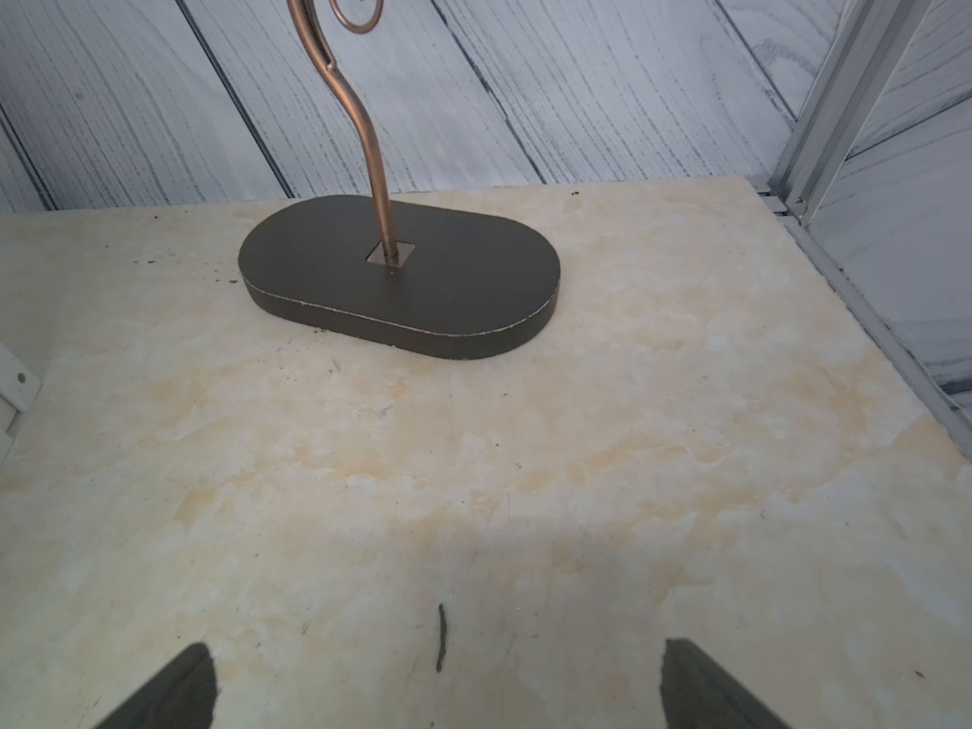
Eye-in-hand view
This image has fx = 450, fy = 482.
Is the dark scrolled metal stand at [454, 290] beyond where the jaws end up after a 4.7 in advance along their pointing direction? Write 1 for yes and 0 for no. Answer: 1
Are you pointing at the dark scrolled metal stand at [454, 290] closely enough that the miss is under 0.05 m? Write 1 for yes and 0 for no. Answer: 1
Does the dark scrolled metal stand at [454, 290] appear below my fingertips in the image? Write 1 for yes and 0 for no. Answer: 0
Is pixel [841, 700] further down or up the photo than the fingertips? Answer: down
